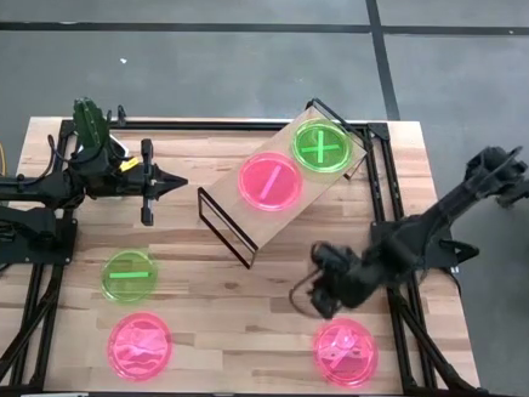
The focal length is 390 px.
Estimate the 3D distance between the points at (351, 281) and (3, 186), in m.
0.660
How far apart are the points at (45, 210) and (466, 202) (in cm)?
88.0
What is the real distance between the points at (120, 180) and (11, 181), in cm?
20.4
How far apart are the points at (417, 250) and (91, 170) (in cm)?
60.3
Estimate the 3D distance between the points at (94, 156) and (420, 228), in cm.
61.0
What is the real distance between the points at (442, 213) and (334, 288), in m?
0.250
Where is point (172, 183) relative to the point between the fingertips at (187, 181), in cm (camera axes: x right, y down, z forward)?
-3.0, 0.5, -1.3
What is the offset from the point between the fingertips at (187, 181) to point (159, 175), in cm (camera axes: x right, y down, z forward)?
-5.7, -1.3, -2.0
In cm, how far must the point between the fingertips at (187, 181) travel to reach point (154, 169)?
7.6
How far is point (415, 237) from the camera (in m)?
0.674
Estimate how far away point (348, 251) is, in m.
0.850
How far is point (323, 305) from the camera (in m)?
0.746
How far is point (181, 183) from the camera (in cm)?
82.8
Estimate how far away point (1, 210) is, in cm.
83.3
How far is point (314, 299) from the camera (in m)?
0.751
